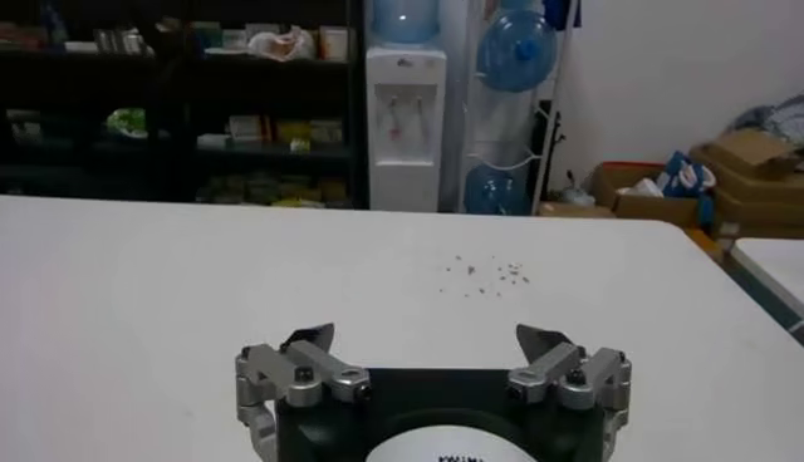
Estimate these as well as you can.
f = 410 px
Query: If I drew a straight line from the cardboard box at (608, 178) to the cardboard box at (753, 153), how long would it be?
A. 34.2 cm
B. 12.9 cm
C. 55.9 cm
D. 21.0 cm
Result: C.
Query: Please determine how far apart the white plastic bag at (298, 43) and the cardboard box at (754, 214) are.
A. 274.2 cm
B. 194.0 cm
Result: B.
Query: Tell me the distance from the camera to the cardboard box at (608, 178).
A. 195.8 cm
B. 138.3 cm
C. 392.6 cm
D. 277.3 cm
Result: A.
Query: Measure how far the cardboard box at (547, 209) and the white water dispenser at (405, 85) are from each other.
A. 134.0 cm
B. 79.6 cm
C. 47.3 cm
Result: B.
